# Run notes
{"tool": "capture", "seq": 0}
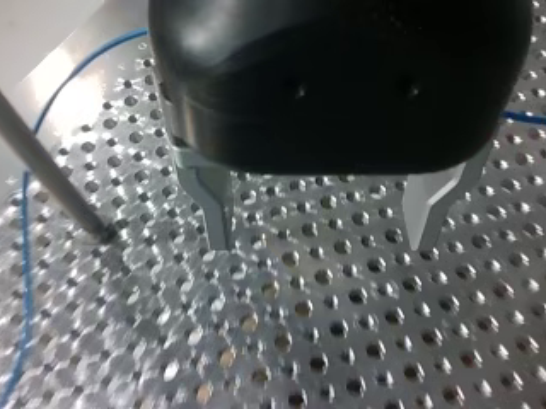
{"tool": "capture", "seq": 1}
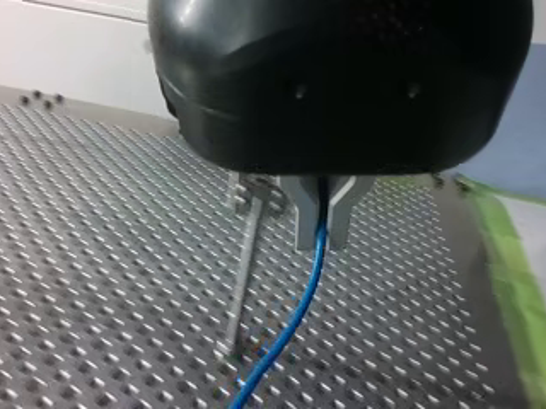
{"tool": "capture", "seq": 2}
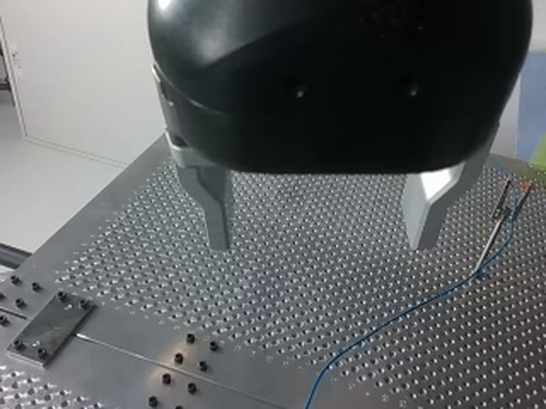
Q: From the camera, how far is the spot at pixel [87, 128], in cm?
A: approximately 201.3 cm
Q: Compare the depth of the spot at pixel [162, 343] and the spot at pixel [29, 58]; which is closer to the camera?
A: the spot at pixel [162, 343]
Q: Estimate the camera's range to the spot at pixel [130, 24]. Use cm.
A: approximately 170.5 cm
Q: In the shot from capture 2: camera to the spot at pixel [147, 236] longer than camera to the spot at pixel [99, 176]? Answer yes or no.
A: no
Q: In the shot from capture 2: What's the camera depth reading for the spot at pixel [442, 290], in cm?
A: approximately 73.6 cm
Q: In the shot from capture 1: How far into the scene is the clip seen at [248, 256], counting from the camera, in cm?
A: approximately 29.7 cm
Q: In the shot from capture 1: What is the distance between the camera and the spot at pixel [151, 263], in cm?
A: approximately 40.4 cm
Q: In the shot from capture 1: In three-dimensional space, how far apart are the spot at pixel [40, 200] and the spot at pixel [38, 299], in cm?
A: approximately 13.8 cm
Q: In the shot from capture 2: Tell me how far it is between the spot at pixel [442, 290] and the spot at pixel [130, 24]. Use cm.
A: approximately 138.8 cm
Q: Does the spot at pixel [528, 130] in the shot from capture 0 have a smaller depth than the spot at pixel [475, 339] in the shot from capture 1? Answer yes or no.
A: yes
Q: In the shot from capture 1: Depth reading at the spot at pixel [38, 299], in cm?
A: approximately 34.9 cm
